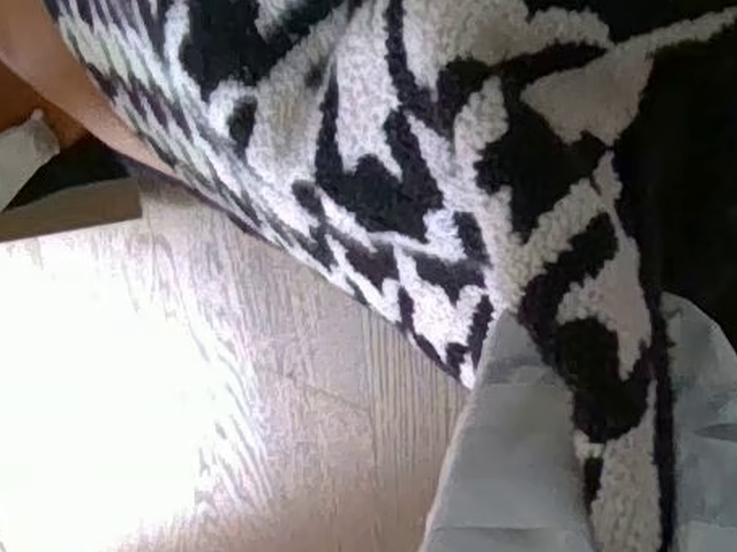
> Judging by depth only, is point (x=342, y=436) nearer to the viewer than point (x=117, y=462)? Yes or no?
yes
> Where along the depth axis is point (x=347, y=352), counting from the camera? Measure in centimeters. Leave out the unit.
60.8
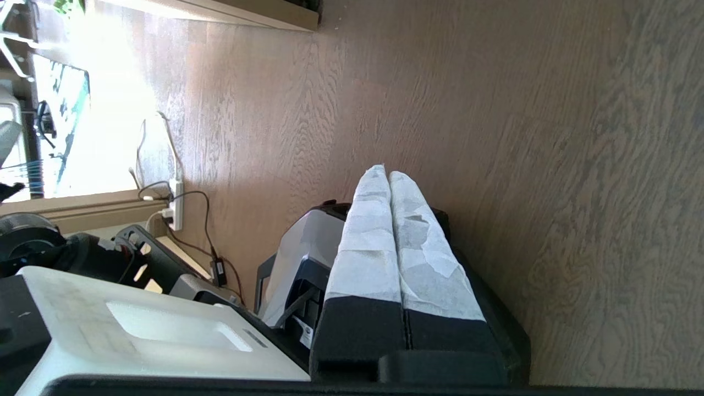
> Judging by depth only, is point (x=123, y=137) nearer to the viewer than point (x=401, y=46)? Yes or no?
no
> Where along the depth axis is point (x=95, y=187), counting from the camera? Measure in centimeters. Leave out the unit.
230.5
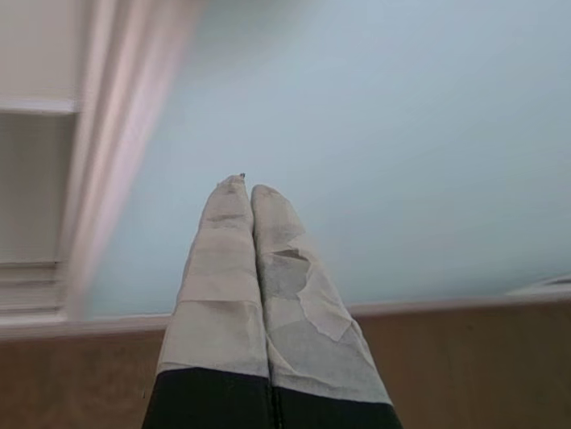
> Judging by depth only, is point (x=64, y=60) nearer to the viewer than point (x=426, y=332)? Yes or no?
yes
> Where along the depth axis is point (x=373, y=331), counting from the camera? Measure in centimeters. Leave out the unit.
110.5
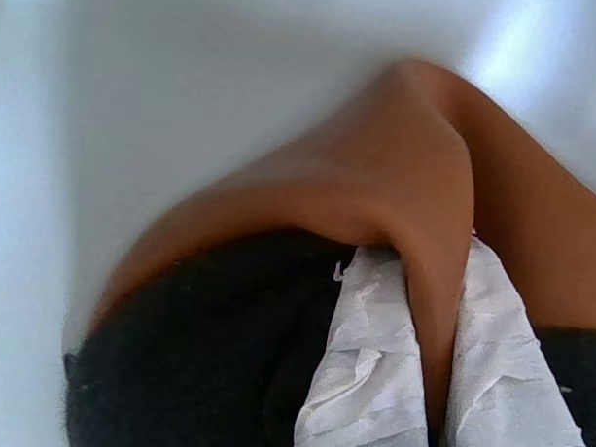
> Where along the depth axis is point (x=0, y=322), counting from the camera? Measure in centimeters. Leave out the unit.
46.4
